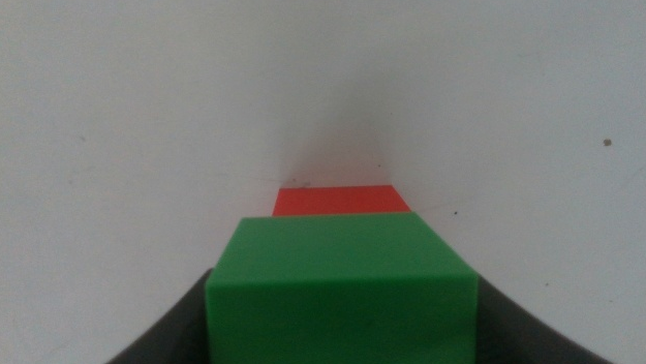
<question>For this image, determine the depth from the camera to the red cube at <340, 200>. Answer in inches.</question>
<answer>The depth is 7.4 in.</answer>
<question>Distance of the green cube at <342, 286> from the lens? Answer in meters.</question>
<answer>Around 0.091 m.</answer>
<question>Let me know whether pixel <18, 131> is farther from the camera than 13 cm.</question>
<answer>yes</answer>
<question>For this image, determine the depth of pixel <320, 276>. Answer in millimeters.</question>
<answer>Around 93 mm.</answer>
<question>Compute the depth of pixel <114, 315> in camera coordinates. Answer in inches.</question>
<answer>It's roughly 7.8 in from the lens.</answer>
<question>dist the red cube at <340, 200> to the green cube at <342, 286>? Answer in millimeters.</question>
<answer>98 mm or so.</answer>
